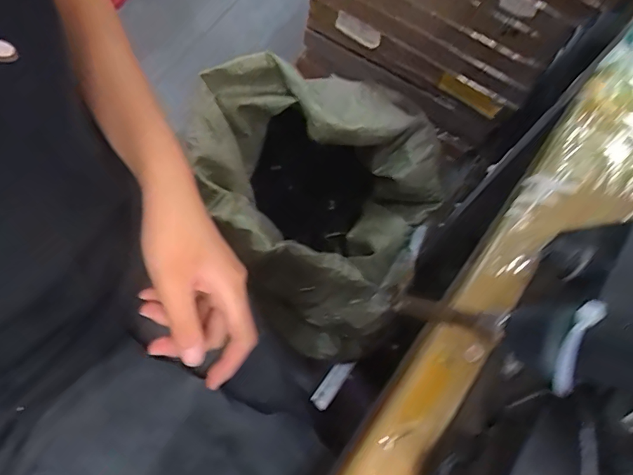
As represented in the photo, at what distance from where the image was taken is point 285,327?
72.7 cm

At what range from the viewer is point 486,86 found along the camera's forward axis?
86.4cm

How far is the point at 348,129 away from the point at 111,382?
1.223 feet

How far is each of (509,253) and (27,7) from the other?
0.915ft

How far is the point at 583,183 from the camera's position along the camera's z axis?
248 millimetres

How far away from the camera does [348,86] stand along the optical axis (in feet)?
2.072

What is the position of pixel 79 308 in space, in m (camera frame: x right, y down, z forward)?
(-0.194, 0.058, 0.373)

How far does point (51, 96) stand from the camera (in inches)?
10.68

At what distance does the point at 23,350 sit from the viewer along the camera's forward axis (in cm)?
35.1

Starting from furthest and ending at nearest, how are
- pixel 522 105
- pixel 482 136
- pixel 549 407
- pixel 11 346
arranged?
pixel 482 136
pixel 522 105
pixel 11 346
pixel 549 407

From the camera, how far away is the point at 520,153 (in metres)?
0.553

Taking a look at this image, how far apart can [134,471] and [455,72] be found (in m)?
0.802

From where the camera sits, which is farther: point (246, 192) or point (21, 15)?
point (246, 192)

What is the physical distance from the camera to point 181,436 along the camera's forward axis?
1.243 feet

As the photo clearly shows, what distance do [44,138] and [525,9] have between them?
0.677 m

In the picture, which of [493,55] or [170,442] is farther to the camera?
[493,55]

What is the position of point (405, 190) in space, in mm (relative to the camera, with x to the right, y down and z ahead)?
(120, -64, 655)

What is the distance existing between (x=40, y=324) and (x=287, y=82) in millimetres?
378

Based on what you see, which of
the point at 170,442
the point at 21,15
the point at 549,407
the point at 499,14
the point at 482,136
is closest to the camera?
the point at 549,407

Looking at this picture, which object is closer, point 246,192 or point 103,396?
point 103,396

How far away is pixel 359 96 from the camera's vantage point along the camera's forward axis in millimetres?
626

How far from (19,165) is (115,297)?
6.13 inches

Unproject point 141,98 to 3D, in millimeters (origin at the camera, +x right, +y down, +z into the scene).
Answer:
(-119, -94, 312)
